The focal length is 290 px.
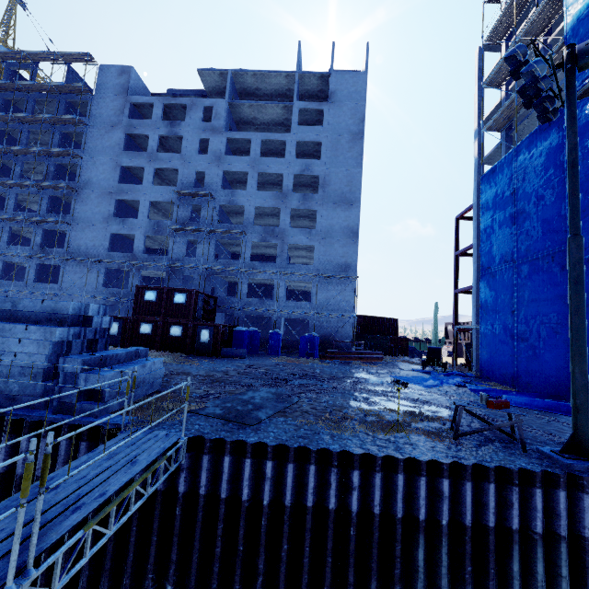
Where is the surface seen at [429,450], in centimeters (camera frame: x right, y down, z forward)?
(339, 392, 739)

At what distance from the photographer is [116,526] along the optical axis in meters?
4.52

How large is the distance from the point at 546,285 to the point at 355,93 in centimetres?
2914

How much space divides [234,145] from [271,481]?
3752 centimetres

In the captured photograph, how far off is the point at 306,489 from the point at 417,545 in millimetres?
2687

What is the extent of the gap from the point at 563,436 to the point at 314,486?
847 centimetres

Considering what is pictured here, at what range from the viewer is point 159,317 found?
77.3ft

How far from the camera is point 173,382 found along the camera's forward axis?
12.8 meters

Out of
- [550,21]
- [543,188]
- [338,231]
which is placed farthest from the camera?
[338,231]

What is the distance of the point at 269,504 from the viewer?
675 centimetres

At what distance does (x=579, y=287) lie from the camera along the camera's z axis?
7.66 metres

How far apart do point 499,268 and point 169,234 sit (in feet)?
102

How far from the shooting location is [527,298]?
58.2ft

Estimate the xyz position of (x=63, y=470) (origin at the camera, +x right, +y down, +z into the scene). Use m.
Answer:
(-3.97, 3.03, 5.07)

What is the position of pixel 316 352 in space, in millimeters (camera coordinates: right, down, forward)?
(2021, 5374, 27516)

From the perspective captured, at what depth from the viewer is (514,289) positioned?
744 inches

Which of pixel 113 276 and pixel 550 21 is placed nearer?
pixel 550 21

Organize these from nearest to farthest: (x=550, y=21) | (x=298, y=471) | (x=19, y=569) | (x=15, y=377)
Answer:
(x=19, y=569)
(x=298, y=471)
(x=15, y=377)
(x=550, y=21)

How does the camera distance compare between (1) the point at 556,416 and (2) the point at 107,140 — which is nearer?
(1) the point at 556,416

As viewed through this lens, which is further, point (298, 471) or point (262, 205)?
point (262, 205)

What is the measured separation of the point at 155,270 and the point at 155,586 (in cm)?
2983

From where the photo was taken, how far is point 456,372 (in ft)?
71.8

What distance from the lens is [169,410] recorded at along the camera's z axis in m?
8.67
